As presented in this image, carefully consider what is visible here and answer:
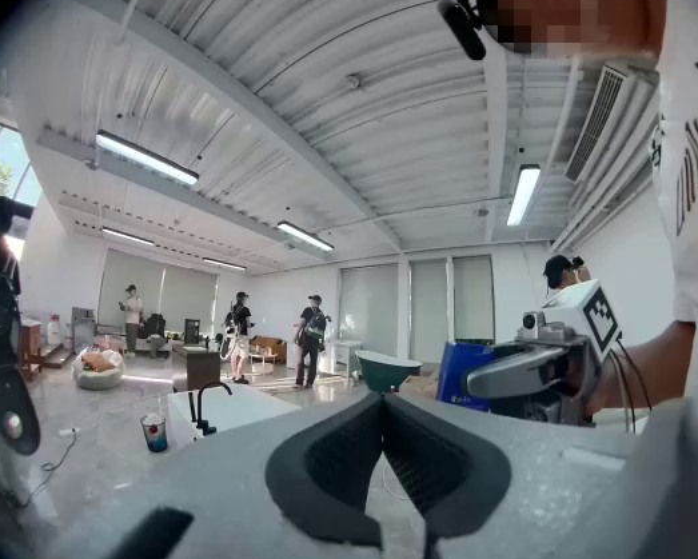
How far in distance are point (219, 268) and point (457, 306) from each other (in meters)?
6.574

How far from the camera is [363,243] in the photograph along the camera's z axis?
4301mm

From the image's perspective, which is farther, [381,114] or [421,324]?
[421,324]

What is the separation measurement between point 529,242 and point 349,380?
460.9 centimetres

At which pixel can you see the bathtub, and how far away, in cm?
(242,410), 138.9 cm

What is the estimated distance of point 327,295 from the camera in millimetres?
5073

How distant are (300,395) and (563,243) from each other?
5255mm

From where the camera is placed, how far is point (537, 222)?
246.0cm

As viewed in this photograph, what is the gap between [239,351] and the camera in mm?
3479

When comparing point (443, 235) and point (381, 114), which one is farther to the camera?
point (443, 235)

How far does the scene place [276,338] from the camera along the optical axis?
5661 mm

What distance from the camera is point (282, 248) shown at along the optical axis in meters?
4.853

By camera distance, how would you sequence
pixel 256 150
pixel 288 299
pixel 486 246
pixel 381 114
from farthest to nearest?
pixel 288 299
pixel 486 246
pixel 256 150
pixel 381 114

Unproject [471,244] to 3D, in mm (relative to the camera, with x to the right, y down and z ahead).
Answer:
(2313, -709, 3404)

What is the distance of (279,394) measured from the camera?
3.082 meters

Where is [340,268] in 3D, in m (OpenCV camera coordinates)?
(-0.203, -0.268, 5.070)

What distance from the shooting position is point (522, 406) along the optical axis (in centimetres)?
14.4

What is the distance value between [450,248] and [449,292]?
0.931 meters
